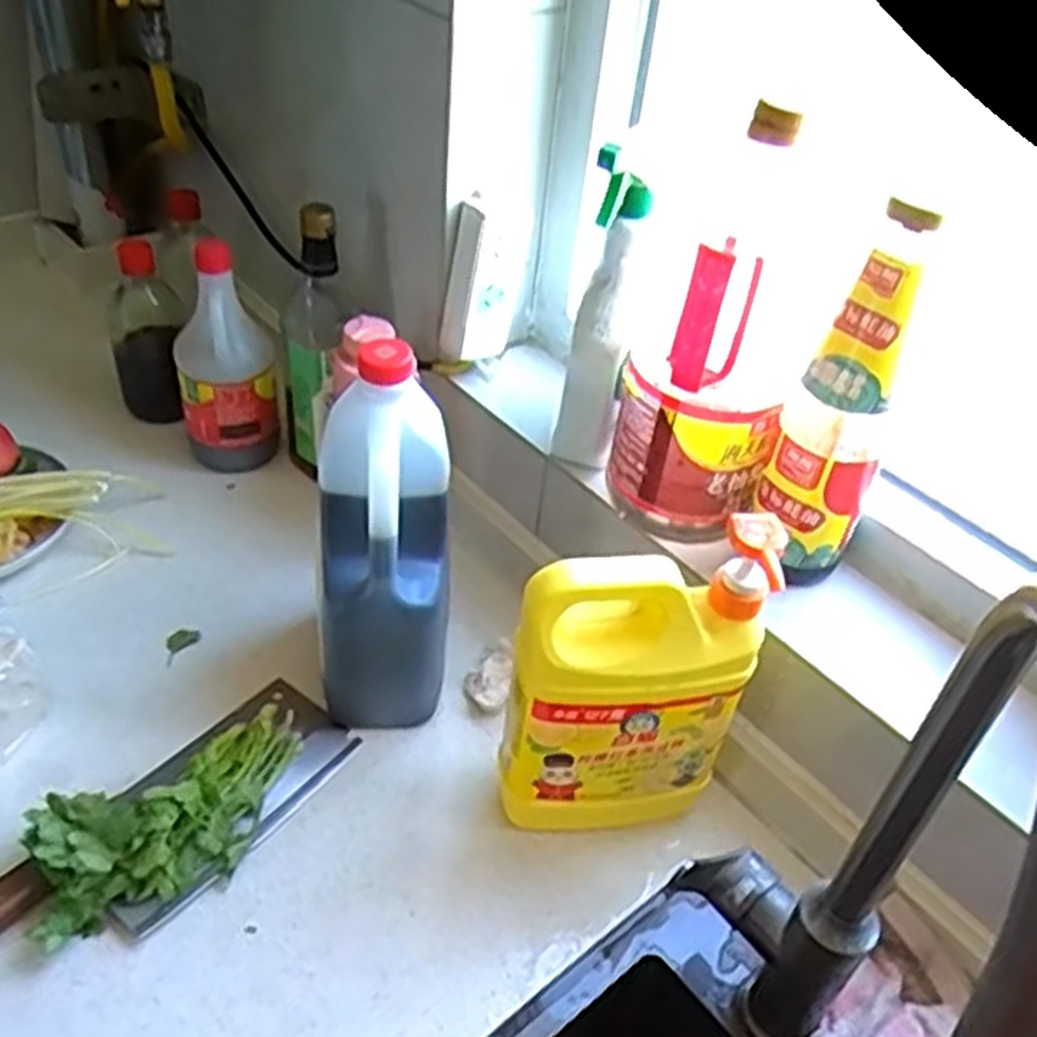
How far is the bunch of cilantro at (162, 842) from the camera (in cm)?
60.5
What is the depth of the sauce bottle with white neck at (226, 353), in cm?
85.8
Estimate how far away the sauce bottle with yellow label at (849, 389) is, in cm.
59.8
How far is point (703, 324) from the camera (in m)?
0.578
